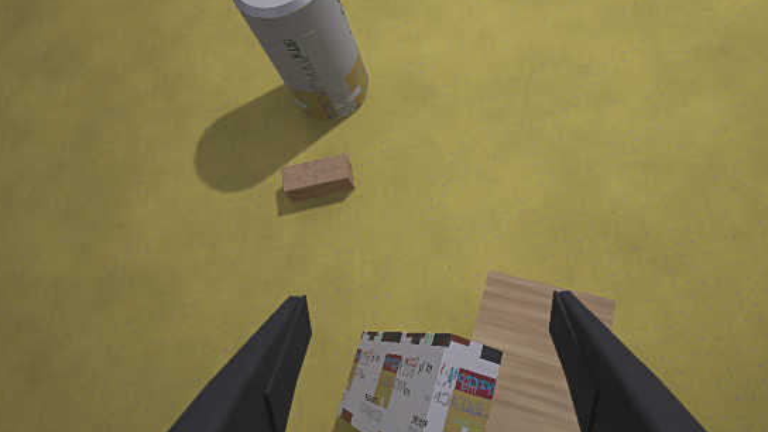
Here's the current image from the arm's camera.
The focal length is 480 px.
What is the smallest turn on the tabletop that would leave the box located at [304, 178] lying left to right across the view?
9°

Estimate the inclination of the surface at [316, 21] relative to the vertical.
0°

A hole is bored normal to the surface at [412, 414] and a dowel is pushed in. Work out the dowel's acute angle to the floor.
32°

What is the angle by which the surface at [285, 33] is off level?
90°

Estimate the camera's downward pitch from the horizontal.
65°

